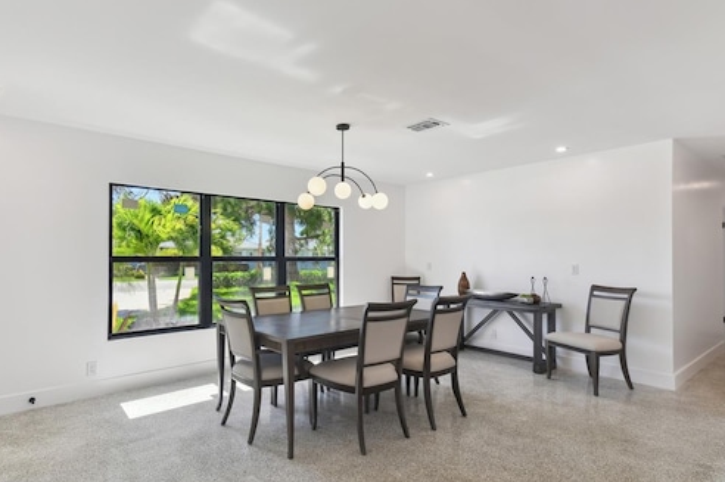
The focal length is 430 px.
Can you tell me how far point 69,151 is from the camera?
3689 millimetres

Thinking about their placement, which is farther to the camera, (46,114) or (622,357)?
(622,357)

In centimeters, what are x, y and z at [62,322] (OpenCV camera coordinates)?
(-262, 71, 359)

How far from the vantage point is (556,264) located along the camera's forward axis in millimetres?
5181

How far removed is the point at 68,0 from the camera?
1.91 m

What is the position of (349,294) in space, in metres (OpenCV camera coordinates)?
(-0.19, 0.75, 6.03)

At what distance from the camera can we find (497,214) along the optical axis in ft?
18.8

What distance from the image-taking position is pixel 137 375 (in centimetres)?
399

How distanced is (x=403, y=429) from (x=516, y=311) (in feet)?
8.46

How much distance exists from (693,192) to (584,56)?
10.7ft

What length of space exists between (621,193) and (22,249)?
5679 millimetres

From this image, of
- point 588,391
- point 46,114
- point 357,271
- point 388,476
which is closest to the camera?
point 388,476

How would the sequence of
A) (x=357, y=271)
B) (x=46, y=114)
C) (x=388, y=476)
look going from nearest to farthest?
(x=388, y=476), (x=46, y=114), (x=357, y=271)

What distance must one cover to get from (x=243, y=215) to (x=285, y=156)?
84 cm

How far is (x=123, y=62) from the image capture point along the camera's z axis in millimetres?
2508

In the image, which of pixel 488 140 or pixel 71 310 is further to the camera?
pixel 488 140

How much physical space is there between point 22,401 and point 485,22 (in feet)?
14.1

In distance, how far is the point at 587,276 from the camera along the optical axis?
4932mm

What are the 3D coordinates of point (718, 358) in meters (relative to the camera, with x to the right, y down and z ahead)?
(4.30, 1.44, 5.49)

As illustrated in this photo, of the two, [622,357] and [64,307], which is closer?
[64,307]

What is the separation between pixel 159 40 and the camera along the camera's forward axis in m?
2.27

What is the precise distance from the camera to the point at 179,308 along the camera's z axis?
14.6ft

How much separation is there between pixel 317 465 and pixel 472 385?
7.11ft
